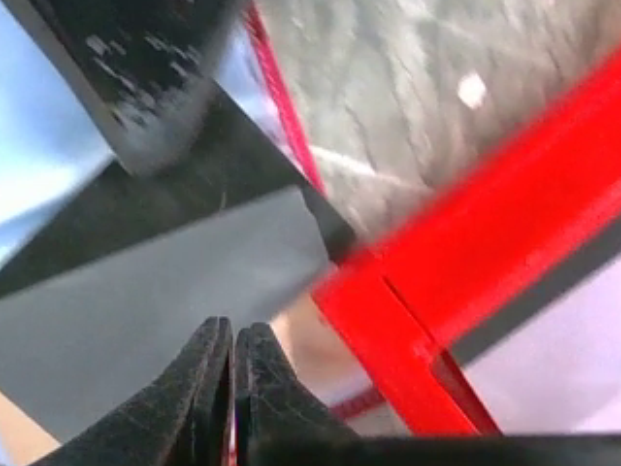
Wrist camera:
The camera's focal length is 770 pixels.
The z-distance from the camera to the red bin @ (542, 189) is 166mm.
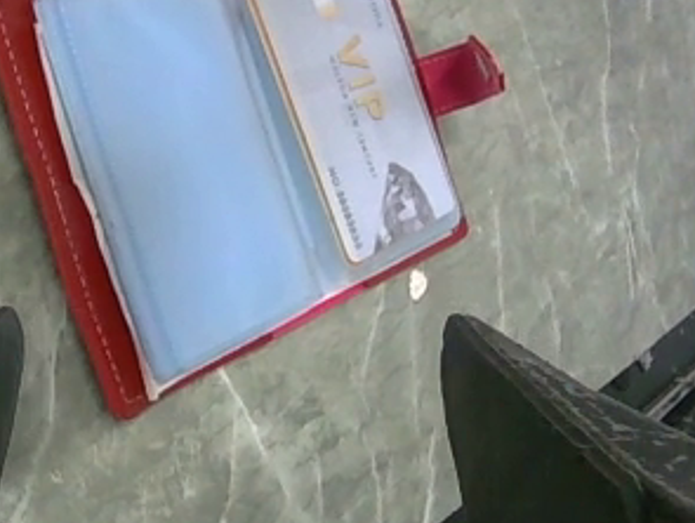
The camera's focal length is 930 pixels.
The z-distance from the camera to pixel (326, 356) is 272mm.
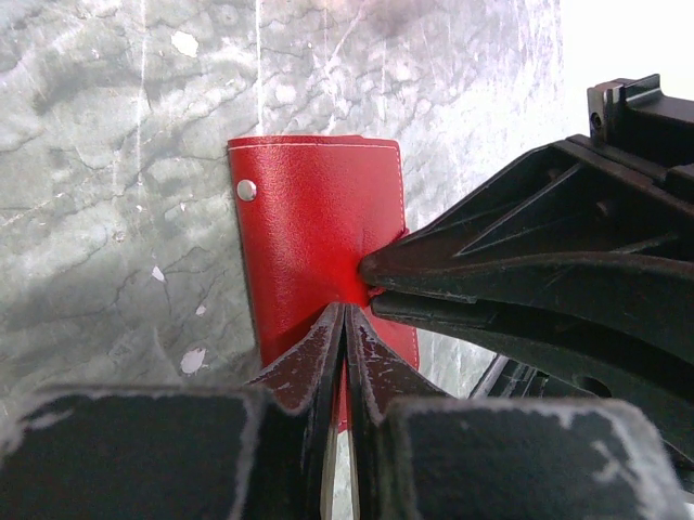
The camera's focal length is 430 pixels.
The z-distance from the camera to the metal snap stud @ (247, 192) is 134mm.
